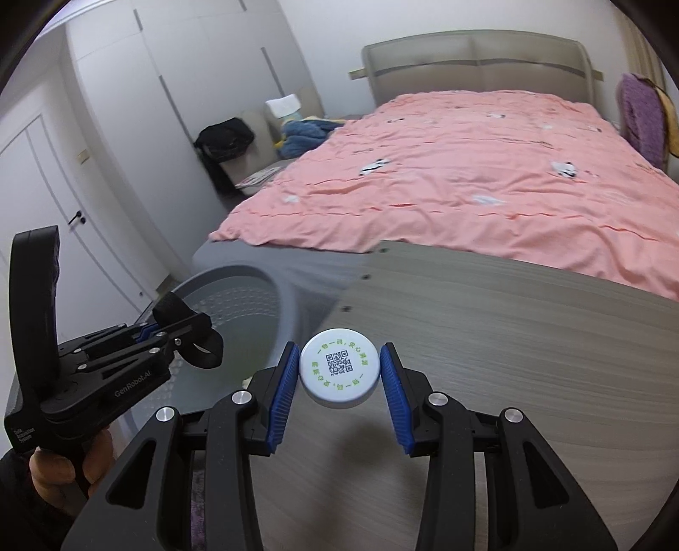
Query: Tell me: the spot at column 223, row 437 or the spot at column 142, row 171, which is nearer the camera?
Result: The spot at column 223, row 437.
Query: The spot at column 223, row 437 and the spot at column 347, row 213: distance?
Result: 56.8 cm.
Query: Looking at this photo, what's the depth of the spot at column 476, row 367?
Result: 16.2 cm.
Query: Measure the straight-line distance from the spot at column 338, row 315 to the spot at column 142, row 171.
Result: 161.2 cm.
Query: So how far away from us is the spot at column 202, row 360 in this picture?
Result: 18.7 cm.
